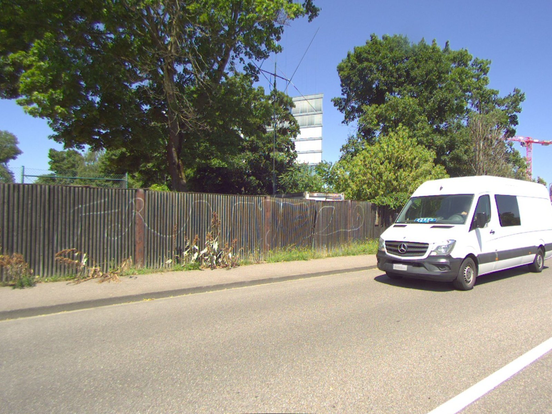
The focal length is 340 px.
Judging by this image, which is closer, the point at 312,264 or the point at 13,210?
the point at 13,210

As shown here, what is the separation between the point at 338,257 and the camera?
11535 millimetres

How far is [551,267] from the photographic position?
10132mm

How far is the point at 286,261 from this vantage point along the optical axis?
34.4 feet

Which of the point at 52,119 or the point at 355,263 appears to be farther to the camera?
the point at 52,119

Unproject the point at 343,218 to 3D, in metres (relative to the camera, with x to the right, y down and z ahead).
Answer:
(2.65, 0.46, 13.33)

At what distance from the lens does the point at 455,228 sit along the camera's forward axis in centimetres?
752

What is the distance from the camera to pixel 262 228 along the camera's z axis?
36.5 ft

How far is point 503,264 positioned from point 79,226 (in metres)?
10.4

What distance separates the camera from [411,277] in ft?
28.0

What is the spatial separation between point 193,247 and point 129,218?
1.85 m

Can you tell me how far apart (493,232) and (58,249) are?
9891 millimetres

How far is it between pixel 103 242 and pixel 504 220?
10.0 m

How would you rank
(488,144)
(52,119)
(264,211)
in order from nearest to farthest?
(264,211) < (52,119) < (488,144)

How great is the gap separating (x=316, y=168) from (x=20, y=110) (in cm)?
2128

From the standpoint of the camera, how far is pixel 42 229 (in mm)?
7665

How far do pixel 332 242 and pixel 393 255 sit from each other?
4683 millimetres

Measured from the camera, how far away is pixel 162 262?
9114mm

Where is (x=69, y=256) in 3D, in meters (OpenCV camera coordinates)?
(-4.78, 1.10, 7.89)

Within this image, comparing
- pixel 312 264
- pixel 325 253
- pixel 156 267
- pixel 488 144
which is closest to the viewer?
pixel 156 267

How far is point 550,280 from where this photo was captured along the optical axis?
819 cm

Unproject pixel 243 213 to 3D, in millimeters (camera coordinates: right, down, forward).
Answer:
(-1020, 209, 10678)

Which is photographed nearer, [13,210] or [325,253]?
[13,210]
